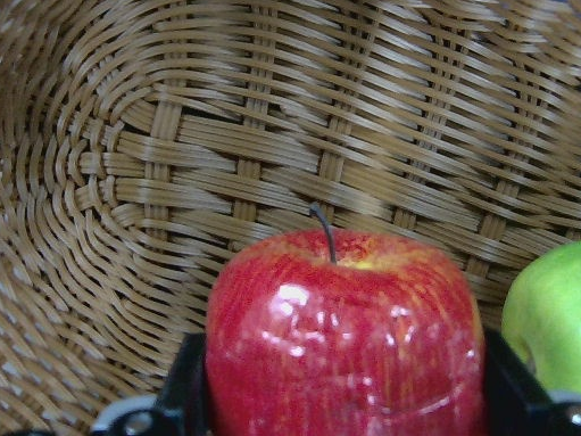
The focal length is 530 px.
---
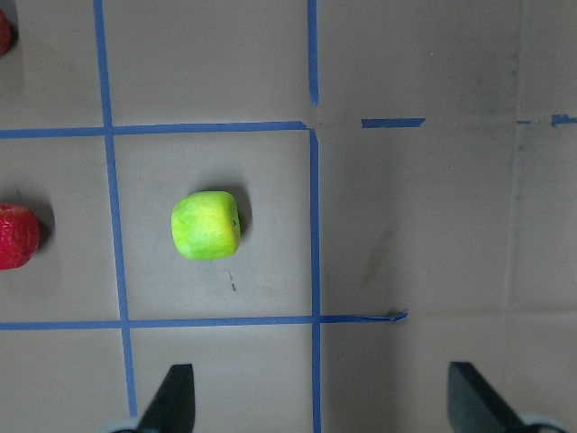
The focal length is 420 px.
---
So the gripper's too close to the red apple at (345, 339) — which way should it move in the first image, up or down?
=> down
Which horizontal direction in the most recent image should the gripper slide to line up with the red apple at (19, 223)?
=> left
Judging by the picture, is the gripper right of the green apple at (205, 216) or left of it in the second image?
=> right
